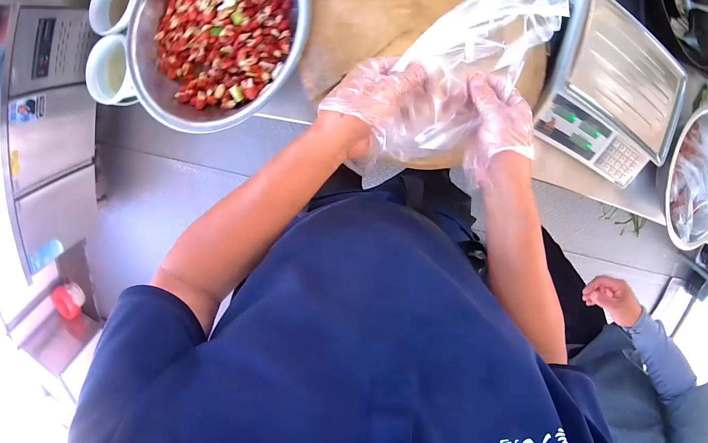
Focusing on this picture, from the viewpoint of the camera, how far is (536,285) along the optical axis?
31.2cm

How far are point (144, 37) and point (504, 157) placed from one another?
690 mm

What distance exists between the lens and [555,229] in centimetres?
140.3

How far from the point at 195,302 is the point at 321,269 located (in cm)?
14.7

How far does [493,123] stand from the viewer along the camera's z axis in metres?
0.29

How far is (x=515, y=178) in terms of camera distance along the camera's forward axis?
0.990 feet

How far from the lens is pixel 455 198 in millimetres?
592

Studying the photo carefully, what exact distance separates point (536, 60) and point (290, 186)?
17.08 inches

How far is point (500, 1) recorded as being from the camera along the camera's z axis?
221 mm

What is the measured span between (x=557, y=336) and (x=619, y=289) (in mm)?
301

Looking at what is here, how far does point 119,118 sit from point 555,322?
6.440ft

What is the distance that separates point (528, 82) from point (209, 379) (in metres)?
0.56

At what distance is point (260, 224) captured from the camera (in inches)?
12.74

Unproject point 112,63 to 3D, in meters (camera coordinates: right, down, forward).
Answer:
(-1.042, -0.649, 0.994)

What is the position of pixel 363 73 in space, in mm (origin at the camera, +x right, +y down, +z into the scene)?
(8, -146, 302)

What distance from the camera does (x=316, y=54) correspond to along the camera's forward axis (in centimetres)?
47.0

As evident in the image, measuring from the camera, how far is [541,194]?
1335 mm

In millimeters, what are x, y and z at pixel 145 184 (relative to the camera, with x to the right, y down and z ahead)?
(-1166, -191, 1557)
